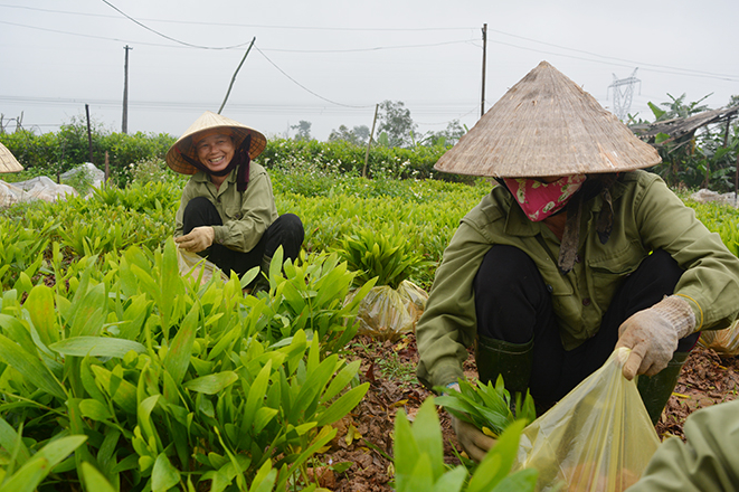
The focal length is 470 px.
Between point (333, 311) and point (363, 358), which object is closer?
point (333, 311)

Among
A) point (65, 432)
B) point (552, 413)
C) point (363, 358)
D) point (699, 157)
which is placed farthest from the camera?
point (699, 157)

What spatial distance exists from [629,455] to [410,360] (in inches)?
56.3

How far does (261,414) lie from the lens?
3.13 ft

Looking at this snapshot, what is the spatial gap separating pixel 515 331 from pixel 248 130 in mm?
2251

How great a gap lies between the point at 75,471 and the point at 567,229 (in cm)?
149

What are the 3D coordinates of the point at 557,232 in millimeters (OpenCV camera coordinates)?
(662, -49, 1644)

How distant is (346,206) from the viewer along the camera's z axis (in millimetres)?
4528

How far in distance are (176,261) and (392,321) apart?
5.64 feet

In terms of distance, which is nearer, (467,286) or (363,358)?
(467,286)

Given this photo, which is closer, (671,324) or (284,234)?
(671,324)

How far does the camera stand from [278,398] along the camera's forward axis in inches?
40.5

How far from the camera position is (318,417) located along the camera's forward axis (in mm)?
1137

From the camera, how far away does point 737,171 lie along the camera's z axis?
36.8ft

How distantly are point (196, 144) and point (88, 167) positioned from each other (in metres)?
10.2

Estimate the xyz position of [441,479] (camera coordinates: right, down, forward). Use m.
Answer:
(0.09, 0.28, 0.56)

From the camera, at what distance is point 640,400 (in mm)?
1073

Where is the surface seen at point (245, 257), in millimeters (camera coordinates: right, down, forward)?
(-804, 76, 3019)

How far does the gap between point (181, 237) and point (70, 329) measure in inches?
62.8

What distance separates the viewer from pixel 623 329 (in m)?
1.24

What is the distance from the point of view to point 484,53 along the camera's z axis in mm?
17603

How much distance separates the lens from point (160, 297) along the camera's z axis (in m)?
1.09

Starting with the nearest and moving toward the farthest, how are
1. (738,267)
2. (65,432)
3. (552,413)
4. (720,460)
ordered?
(720,460)
(65,432)
(552,413)
(738,267)
